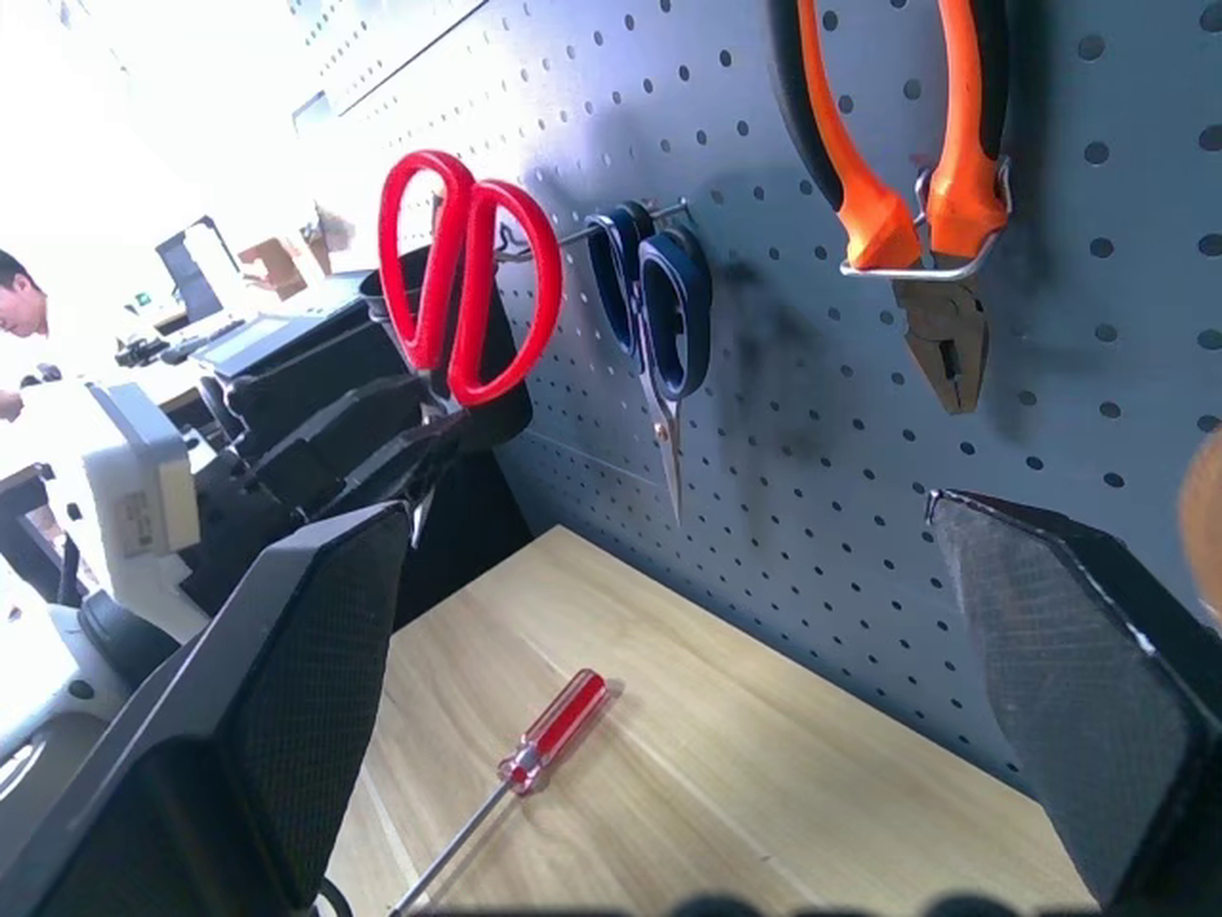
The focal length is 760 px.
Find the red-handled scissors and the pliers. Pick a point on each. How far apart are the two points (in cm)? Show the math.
Red-handled scissors: at (464, 230), depth ≈ 24.7 cm
Pliers: at (965, 195), depth ≈ 19.5 cm
Gap across the image ≈ 14.0 cm
Depth gap = 24.7 − 19.5 = 5.2 cm
Distance = √(gap across the image² + depth gap²) = √(14.0² + 5.2²) = 14.9 cm
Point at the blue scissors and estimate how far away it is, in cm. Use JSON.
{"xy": [652, 276], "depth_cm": 29.7}
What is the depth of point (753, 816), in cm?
36.7
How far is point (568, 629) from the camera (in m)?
0.544
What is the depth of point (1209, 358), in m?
0.185
